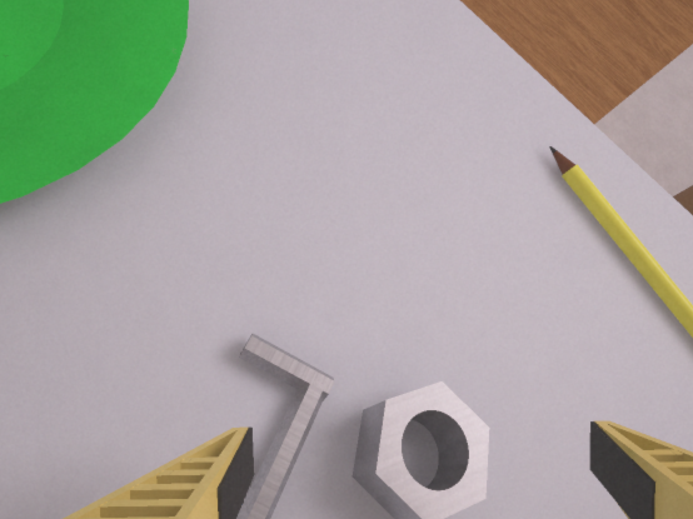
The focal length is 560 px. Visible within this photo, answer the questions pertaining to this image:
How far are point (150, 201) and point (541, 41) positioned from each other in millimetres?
1328

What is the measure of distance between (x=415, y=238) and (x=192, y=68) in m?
0.10

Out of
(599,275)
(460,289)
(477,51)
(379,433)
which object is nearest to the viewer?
(379,433)

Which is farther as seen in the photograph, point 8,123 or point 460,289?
point 460,289

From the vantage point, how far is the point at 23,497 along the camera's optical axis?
5.08 inches

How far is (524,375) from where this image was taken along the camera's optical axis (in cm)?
18.9

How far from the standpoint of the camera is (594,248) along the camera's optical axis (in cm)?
22.4

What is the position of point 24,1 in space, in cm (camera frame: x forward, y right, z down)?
(17.3, -9.9, -7.9)

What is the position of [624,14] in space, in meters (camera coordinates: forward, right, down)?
(1.142, 0.580, -0.511)

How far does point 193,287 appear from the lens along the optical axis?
6.34 inches

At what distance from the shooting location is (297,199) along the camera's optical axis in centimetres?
18.4

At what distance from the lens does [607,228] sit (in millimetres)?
227

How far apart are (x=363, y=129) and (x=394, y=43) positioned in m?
0.05

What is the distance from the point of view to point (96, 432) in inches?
5.47

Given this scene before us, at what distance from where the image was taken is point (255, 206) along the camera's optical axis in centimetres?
17.8

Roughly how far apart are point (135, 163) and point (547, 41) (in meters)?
1.32

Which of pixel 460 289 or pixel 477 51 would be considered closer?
pixel 460 289
